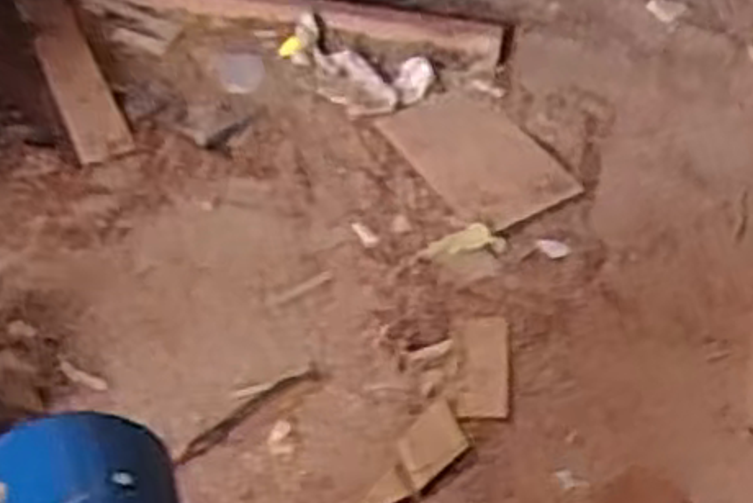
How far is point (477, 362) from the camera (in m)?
0.70
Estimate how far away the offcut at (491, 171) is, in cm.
83.4
